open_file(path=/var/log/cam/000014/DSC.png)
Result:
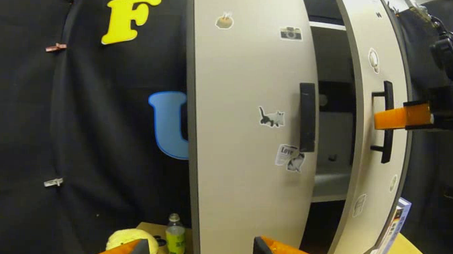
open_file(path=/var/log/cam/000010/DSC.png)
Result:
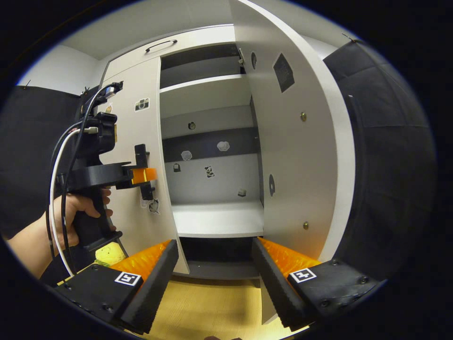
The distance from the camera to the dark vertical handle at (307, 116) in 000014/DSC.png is 396 mm.
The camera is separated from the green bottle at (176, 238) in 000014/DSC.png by 604 mm.
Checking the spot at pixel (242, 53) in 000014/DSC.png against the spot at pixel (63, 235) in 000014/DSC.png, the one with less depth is the spot at pixel (242, 53) in 000014/DSC.png.
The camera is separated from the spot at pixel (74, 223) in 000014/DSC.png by 818 mm.
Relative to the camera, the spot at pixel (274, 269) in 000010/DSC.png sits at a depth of 82 mm.
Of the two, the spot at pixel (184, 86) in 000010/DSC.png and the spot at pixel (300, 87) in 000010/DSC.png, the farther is the spot at pixel (184, 86) in 000010/DSC.png.
